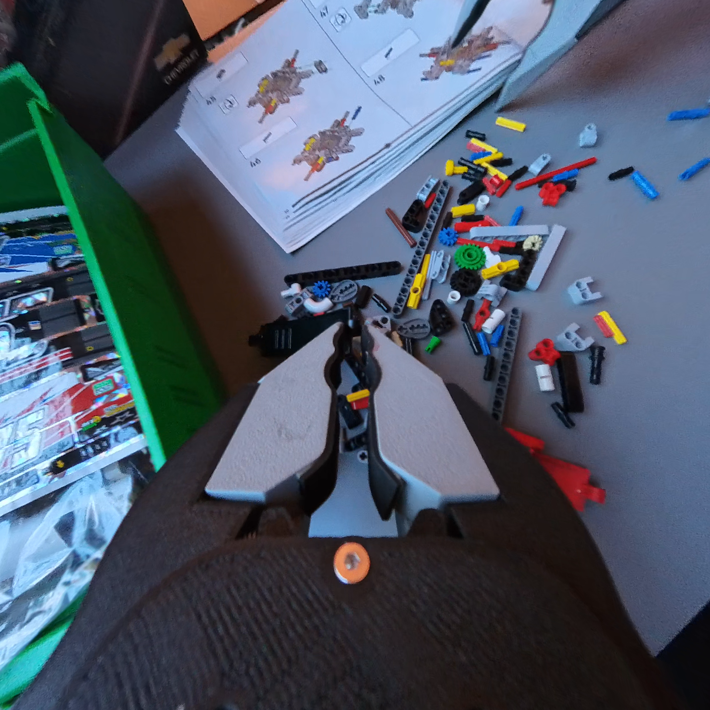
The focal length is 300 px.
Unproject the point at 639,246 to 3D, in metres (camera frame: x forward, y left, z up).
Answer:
(0.210, -0.200, 0.076)

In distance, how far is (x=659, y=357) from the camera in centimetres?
19.0

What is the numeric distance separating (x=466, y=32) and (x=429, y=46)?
4.0 cm

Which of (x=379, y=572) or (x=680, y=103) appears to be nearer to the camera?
(x=379, y=572)

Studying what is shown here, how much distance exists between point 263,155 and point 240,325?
0.16m

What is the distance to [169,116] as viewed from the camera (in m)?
0.29

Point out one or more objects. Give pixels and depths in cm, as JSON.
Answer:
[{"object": "green box", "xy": [115, 269], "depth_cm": 14.4}, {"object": "grey bench", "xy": [634, 422], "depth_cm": 18.2}, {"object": "open instruction booklet", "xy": [307, 127], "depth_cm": 26.4}]

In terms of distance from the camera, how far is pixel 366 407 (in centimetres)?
19.5

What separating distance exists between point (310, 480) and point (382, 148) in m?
0.27

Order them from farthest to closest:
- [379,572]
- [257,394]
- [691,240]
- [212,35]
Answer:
[212,35] > [691,240] > [257,394] > [379,572]

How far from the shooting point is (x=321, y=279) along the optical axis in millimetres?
223

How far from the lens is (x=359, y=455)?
0.618 ft

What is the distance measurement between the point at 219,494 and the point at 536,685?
0.06 meters

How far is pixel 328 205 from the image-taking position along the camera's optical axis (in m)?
0.25

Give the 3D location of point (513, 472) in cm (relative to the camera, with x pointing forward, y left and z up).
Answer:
(6.9, -3.7, -2.7)

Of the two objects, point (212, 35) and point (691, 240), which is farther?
point (212, 35)

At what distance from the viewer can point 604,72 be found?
25.0 centimetres

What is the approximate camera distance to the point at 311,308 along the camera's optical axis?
0.715 ft
